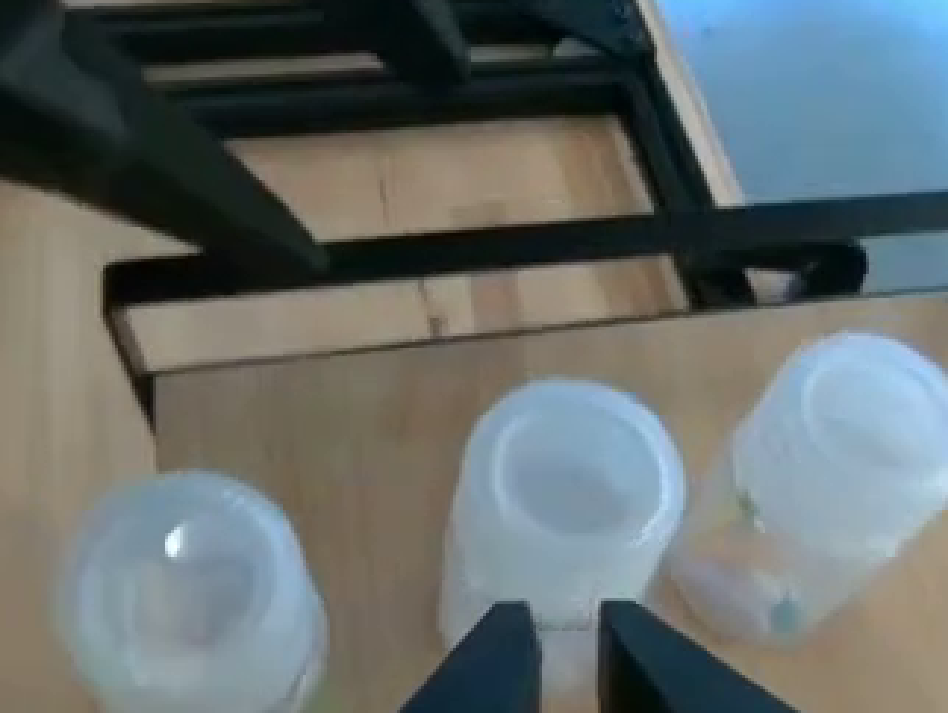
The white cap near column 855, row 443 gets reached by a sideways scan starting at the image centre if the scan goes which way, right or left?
right
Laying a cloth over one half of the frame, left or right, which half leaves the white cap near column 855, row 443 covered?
right
